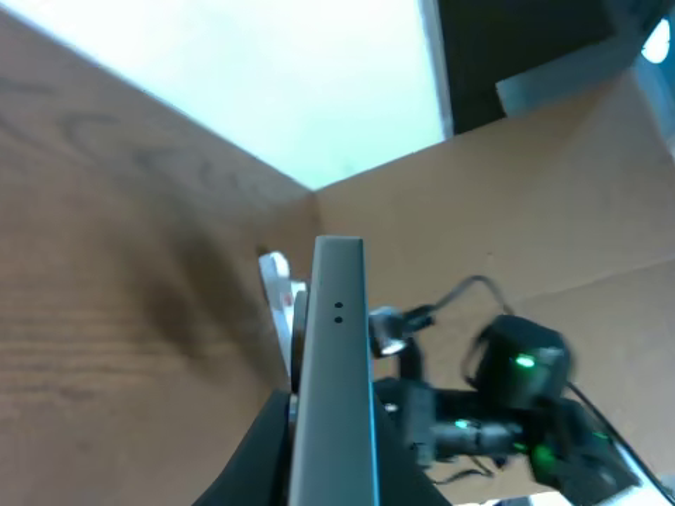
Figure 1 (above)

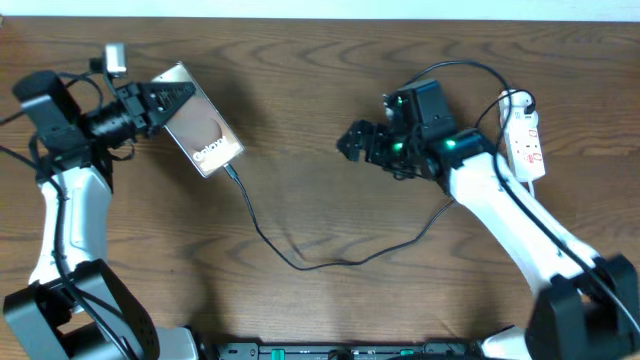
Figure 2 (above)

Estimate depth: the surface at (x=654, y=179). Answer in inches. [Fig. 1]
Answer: 37.6 inches.
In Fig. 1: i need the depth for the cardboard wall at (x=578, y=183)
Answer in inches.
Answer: 39.3 inches.
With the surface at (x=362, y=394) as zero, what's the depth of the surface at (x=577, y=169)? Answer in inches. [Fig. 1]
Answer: 36.5 inches.
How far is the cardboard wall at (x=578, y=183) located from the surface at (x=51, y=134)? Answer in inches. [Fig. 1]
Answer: 38.7 inches.
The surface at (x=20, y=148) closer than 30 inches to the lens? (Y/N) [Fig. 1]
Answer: Y.
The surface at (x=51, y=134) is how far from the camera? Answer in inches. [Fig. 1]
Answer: 16.2 inches.
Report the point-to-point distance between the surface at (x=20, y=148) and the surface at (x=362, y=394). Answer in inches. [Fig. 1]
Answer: 16.5 inches.
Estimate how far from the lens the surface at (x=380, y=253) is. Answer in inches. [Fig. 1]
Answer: 44.9 inches.
